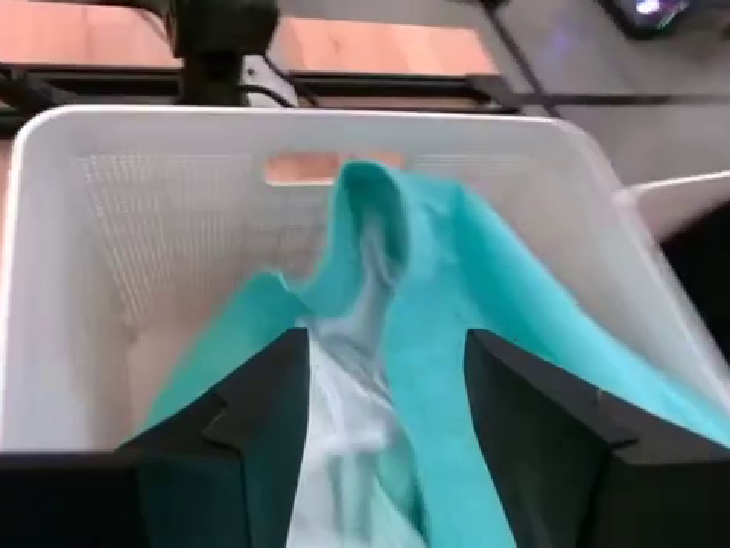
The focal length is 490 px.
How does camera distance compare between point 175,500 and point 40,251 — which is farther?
point 40,251

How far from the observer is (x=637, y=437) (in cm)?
6.4

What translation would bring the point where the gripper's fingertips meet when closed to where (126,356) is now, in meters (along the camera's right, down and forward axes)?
(-0.175, 0.041, 0.232)

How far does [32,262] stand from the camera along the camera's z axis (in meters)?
0.188

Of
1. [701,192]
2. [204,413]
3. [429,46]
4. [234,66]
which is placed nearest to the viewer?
[204,413]

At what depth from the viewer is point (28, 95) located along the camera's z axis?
394 millimetres

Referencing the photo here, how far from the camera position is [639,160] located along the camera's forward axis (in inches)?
86.51

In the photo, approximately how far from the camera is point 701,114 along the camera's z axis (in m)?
2.540

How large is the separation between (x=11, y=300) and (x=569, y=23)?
3.062 metres

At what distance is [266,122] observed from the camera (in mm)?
232

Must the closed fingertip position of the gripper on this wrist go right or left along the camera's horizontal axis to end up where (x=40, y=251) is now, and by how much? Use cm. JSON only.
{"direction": "left", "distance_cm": 14.1}

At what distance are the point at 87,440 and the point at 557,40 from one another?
9.274 ft

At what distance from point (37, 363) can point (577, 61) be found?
2.782 meters

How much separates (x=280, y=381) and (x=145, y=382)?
1.017ft

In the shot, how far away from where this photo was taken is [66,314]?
224mm

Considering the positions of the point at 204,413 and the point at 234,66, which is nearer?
the point at 204,413

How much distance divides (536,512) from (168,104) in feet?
1.696

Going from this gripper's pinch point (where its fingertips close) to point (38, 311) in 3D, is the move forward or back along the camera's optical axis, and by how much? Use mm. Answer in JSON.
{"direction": "forward", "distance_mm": 81}

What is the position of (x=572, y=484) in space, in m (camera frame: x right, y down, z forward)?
(0.028, 0.029, 0.068)

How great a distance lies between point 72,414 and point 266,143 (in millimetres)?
160

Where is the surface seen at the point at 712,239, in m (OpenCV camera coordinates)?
(0.224, -0.022, 0.325)

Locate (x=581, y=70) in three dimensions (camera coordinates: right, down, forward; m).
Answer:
(1.057, -0.993, 2.436)

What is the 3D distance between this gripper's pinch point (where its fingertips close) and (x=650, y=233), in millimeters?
291

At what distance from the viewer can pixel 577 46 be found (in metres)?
2.536

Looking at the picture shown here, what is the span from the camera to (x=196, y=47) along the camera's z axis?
1.272ft

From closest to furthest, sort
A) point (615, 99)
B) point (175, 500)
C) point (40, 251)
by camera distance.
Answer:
point (175, 500) < point (40, 251) < point (615, 99)
